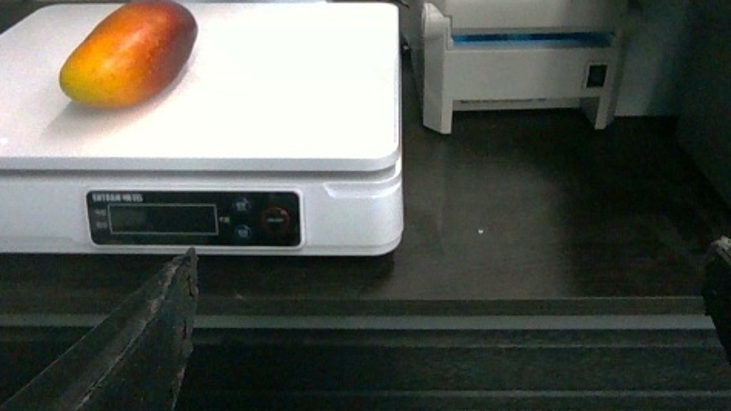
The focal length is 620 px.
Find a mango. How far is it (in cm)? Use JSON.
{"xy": [136, 51], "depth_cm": 40.3}
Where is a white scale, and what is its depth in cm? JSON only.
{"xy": [40, 165], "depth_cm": 37.3}
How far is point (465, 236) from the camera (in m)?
0.444
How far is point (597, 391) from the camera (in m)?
0.434
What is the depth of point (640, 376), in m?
0.430
